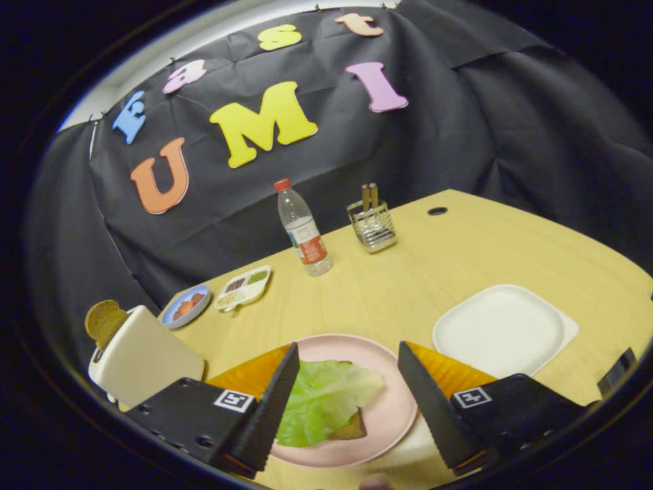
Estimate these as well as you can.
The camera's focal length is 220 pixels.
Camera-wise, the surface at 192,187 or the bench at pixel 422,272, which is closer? The bench at pixel 422,272
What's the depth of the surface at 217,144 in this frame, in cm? ~67.3 cm
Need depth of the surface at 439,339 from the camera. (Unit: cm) ~20.5 cm
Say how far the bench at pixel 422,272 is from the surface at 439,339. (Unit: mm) ~163 mm
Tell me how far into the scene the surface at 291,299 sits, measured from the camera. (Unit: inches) ~17.1 in
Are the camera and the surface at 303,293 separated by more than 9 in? Yep
